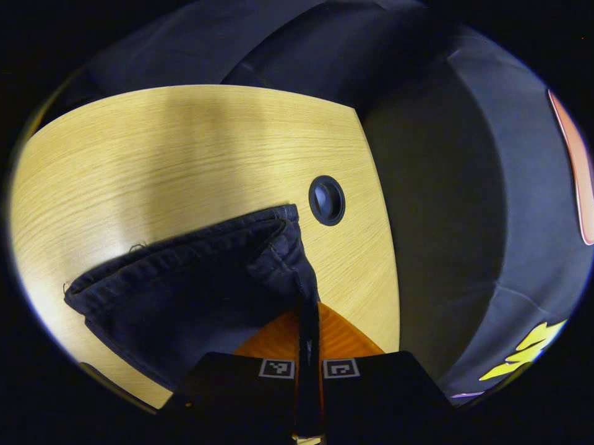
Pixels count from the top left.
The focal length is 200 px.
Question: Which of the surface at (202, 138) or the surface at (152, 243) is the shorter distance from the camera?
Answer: The surface at (152, 243)

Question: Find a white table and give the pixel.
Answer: No white table in view, so I can't say.

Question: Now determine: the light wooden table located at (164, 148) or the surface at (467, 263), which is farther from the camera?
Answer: The surface at (467, 263)

